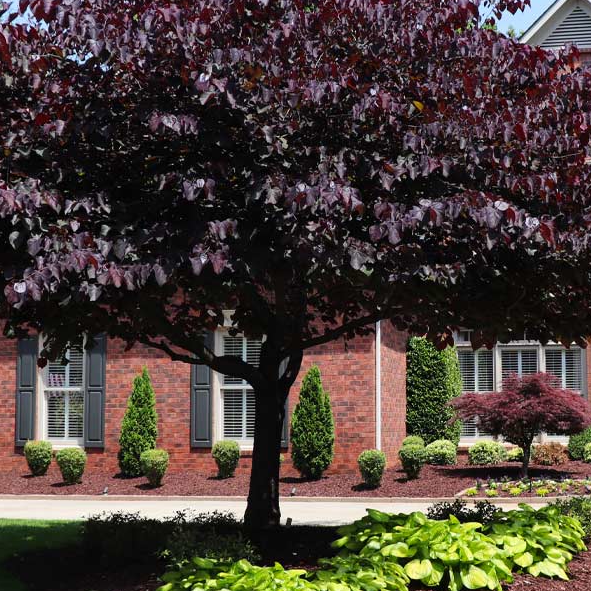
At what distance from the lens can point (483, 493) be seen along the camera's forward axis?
1821 centimetres

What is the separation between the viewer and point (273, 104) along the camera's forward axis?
8.03 m

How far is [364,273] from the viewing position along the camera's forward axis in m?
8.12

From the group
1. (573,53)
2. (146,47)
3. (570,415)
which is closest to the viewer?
(146,47)

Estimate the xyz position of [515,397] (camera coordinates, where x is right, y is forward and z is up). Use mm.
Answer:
(3762, 20224, -1744)

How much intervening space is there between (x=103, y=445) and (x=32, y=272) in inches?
579

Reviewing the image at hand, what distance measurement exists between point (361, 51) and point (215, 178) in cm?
148

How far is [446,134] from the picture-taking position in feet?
27.6

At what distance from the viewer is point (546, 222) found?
799 cm

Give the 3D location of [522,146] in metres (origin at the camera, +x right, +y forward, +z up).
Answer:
(1.72, 8.92, 1.13)

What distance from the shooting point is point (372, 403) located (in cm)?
2104

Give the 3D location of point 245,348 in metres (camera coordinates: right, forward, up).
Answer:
(-0.94, 21.88, -0.99)

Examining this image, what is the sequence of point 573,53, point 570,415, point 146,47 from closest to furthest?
point 146,47 → point 573,53 → point 570,415

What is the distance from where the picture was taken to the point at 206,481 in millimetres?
20750

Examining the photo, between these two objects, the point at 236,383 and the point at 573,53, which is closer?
the point at 573,53

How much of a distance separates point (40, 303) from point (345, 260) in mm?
2621

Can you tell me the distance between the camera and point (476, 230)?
824 cm

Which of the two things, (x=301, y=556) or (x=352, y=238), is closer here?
(x=352, y=238)

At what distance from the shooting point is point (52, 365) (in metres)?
21.9

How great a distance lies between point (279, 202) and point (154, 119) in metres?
1.08

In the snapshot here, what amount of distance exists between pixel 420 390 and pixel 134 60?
16600 mm

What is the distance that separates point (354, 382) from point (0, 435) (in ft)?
22.7

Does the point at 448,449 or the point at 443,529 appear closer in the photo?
the point at 443,529
